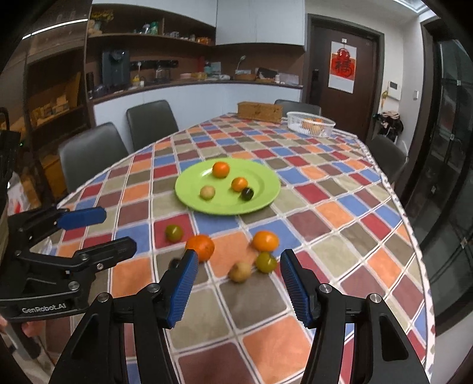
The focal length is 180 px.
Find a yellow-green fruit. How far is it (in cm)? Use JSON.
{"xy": [265, 261], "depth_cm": 22.2}
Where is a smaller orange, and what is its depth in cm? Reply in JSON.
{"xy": [265, 240], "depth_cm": 24.8}
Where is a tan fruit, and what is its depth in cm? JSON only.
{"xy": [240, 272], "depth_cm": 20.9}
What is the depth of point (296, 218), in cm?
32.0
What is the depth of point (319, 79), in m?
1.727
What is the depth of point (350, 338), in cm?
14.5
